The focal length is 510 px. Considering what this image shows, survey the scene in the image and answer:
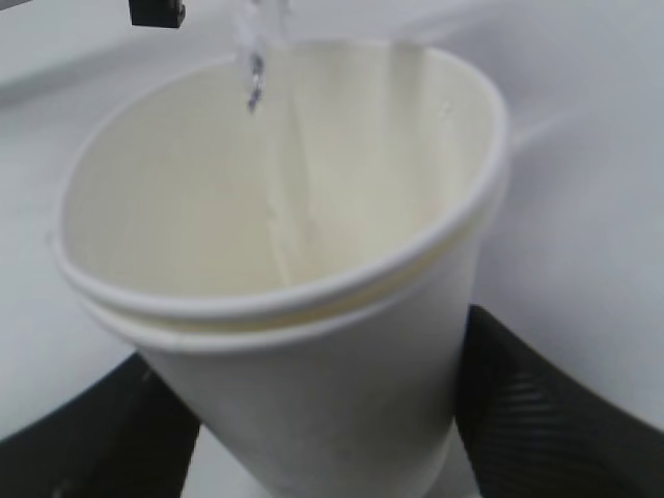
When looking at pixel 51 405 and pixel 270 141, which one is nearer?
pixel 270 141

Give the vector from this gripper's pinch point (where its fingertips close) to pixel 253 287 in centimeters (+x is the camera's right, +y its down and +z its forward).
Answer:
(-2.0, -1.0, 1.2)

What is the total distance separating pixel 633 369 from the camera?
145 millimetres

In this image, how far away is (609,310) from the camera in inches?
6.33

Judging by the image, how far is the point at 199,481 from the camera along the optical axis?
14.0cm

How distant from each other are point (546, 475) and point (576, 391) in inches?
0.60

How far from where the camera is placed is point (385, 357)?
7.4cm

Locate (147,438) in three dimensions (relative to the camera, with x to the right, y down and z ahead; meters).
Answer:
(-0.030, 0.033, 0.082)

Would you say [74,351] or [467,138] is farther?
[74,351]

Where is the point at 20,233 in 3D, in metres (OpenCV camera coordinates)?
(-0.149, 0.002, 0.243)

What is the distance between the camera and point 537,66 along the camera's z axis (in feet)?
0.940

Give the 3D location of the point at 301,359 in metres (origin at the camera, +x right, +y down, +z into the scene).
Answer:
(-0.004, 0.017, 0.067)

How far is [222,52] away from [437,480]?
0.333m

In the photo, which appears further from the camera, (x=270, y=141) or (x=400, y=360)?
(x=270, y=141)

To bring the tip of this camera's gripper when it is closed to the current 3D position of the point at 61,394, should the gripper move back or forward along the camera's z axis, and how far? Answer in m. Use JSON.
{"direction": "forward", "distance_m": 0.048}

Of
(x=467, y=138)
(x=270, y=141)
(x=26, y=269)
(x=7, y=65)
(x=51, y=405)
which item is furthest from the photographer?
(x=7, y=65)

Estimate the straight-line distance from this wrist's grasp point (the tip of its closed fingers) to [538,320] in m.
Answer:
0.078

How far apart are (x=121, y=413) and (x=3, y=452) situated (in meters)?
0.015

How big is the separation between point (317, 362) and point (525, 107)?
0.227 metres

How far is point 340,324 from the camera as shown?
6.4cm

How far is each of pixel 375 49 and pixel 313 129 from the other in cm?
2.5

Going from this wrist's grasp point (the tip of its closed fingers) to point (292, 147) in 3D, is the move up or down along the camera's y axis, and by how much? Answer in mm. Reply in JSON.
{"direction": "up", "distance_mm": 45}

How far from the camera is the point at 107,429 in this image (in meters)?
0.072

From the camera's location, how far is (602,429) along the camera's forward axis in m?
0.072

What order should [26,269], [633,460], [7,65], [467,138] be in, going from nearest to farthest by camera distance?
[633,460] → [467,138] → [26,269] → [7,65]

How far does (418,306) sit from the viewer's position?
7.1cm

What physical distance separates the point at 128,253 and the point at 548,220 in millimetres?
156
